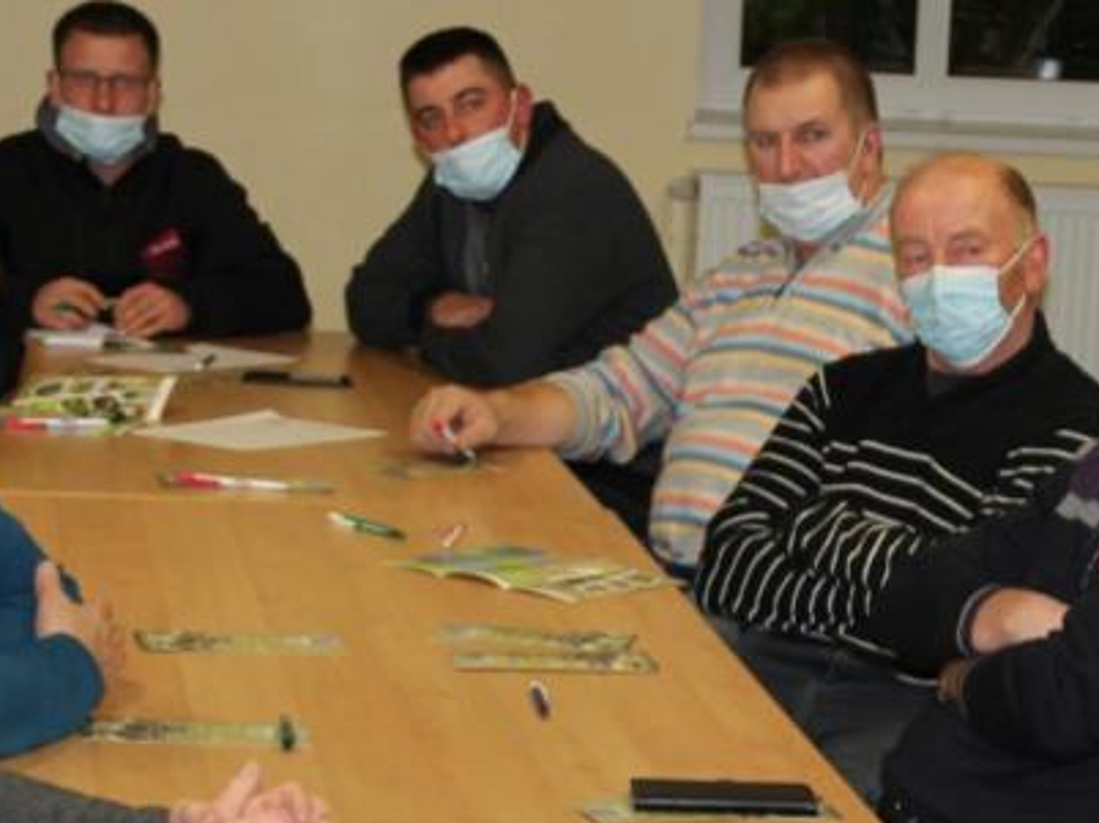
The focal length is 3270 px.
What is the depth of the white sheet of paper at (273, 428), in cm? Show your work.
Endpoints: (135, 435), (383, 435)
True size ~ 39.0 cm
Apparent size = 383 - 135 = 248 px
Depth = focal length * true size / apparent size = 3270 * 39.0 / 248 = 514.2 cm
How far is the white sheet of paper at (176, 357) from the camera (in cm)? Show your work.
Endpoints: (82, 357), (296, 359)
True size ~ 38.5 cm
Apparent size = sqrt((296 - 82)**2 + (359 - 357)**2) = 214 px
Depth = focal length * true size / apparent size = 3270 * 38.5 / 214 = 588.3 cm
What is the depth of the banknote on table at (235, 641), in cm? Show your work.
Endpoints: (135, 641), (338, 641)
True size ~ 22.9 cm
Apparent size = 338 - 135 = 203 px
Depth = focal length * true size / apparent size = 3270 * 22.9 / 203 = 368.9 cm
